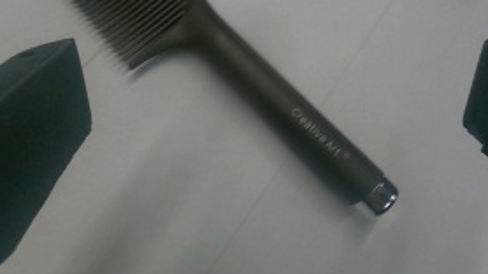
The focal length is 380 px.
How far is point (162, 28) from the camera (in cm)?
16.4
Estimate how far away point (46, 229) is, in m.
0.139
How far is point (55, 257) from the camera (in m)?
0.136
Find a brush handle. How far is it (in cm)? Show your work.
Pixel: (302, 125)
Edges: (201, 29), (388, 207)
Apparent size = √((388 − 201)² + (207 − 29)²) = 258 px
Real size ≈ 10.5 cm
Depth = focal length × real size ÷ apparent size = 380 × 10.5 ÷ 258 = 15.5 cm
